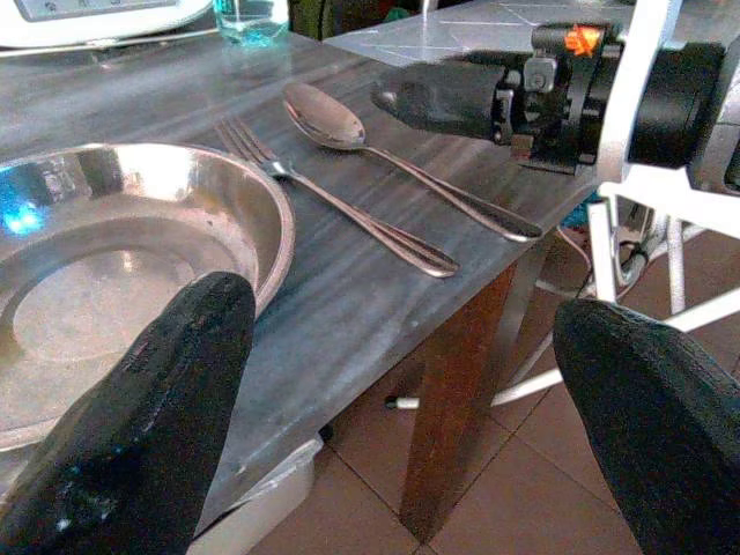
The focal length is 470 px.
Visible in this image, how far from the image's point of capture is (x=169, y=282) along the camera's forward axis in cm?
20.5

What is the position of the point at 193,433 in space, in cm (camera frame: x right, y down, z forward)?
(-2.7, 2.4, 7.1)

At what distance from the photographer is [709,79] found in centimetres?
15.7

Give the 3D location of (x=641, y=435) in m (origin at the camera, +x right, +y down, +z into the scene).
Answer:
(0.042, 0.025, 0.073)

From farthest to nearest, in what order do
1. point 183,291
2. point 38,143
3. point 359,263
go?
point 38,143 > point 359,263 > point 183,291

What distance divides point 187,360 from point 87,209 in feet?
0.641

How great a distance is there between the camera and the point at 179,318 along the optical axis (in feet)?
0.247

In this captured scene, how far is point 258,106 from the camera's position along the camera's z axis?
1.158 feet

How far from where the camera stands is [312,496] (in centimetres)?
85.8

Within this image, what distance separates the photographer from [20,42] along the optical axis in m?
0.383

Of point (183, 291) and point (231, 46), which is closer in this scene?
point (183, 291)

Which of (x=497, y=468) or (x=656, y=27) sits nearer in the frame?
(x=656, y=27)

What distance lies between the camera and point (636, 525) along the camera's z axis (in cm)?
7.3

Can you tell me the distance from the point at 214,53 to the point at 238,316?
0.432 m

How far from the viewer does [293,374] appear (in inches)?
6.81

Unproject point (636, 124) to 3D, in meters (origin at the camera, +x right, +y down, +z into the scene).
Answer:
(0.095, -0.055, 0.169)

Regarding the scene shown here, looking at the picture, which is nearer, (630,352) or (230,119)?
(630,352)

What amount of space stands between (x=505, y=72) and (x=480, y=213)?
81 mm

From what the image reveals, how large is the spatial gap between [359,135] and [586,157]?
16.1cm

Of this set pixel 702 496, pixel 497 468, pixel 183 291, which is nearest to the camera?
pixel 702 496

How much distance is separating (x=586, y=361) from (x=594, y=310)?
10 millimetres

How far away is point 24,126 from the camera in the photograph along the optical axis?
31.8 cm

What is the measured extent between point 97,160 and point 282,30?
1.051ft
